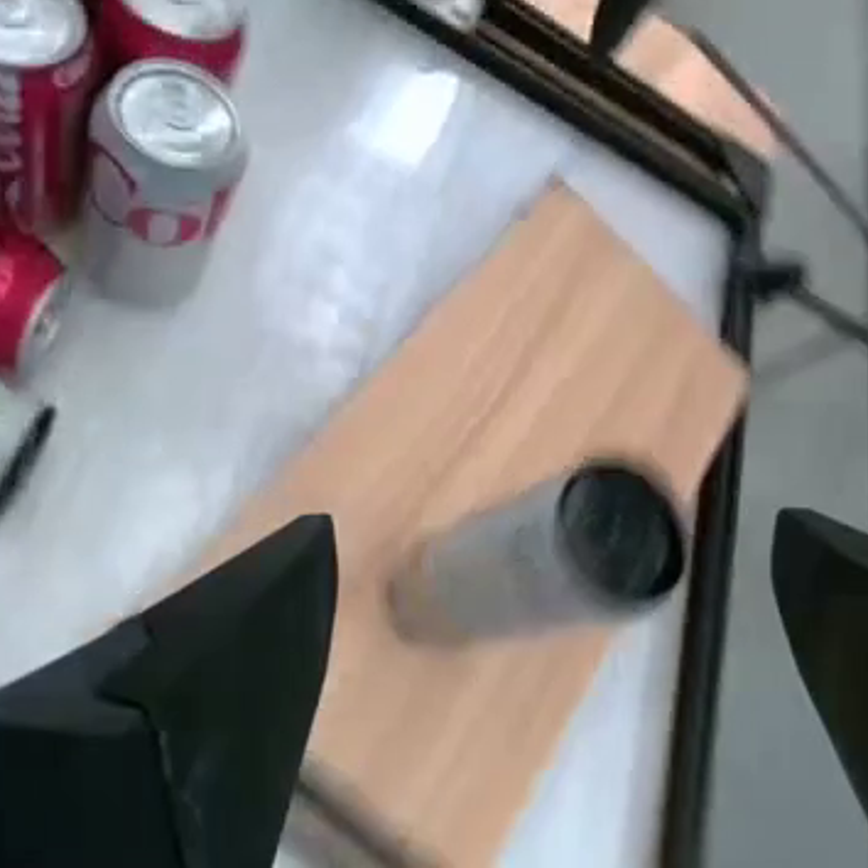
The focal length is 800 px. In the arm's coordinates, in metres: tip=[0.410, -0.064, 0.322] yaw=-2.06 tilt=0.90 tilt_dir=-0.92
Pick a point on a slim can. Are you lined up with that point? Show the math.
Slim can: at (167, 140)
Going straight down, the gripper lands at: (165, 724)
Gap right in the picture: about -0.055 m
Gap up in the picture: about 0.222 m
Picture right, in the arm's axes = (cos(yaw), sin(yaw)) = (cos(-2.06), sin(-2.06)) = (-0.470, -0.883)
Picture up, in the arm's axes = (-sin(yaw), cos(yaw)) = (0.883, -0.470)
Move = gap right * picture right + gap up * picture up = -0.055 * (-0.470, -0.883) + 0.222 * (0.883, -0.470) = (0.222, -0.056) m
Goal = tip + move = (0.410, -0.064) + (0.222, -0.056) = (0.632, -0.120) m
Distance to move = sqrt(0.222^2 + (-0.056)^2) = 0.229 m
Lined up (within 0.02 m)? 0.229 >= 0.02, so no
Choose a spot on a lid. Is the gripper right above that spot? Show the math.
Lid: at (20, 23)
Going straight down, the gripper lands at: (165, 724)
Gap right in the picture: about -0.118 m
Gap up in the picture: about 0.254 m
Picture right, in the arm's axes = (cos(yaw), sin(yaw)) = (cos(-2.06), sin(-2.06)) = (-0.470, -0.883)
Picture up, in the arm's axes = (-sin(yaw), cos(yaw)) = (0.883, -0.470)
Move = gap right * picture right + gap up * picture up = -0.118 * (-0.470, -0.883) + 0.254 * (0.883, -0.470) = (0.280, -0.015) m
Goal = tip + move = (0.410, -0.064) + (0.280, -0.015) = (0.690, -0.079) m
Distance to move = sqrt(0.280^2 + (-0.015)^2) = 0.280 m
Lined up (within 0.02 m)? 0.280 >= 0.02, so no
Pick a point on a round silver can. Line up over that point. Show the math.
Round silver can: at (560, 560)
Going straight down, the gripper lands at: (165, 724)
Gap right in the picture: about 0.087 m
Gap up in the picture: about 0.043 m
Picture right, in the arm's axes = (cos(yaw), sin(yaw)) = (cos(-2.06), sin(-2.06)) = (-0.470, -0.883)
Picture up, in the arm's axes = (-sin(yaw), cos(yaw)) = (0.883, -0.470)
Move = gap right * picture right + gap up * picture up = 0.087 * (-0.470, -0.883) + 0.043 * (0.883, -0.470) = (-0.003, -0.097) m
Goal = tip + move = (0.410, -0.064) + (-0.003, -0.097) = (0.407, -0.161) m
Distance to move = sqrt((-0.003)^2 + (-0.097)^2) = 0.097 m
Already lined up (within 0.02 m)? 0.097 >= 0.02, so no
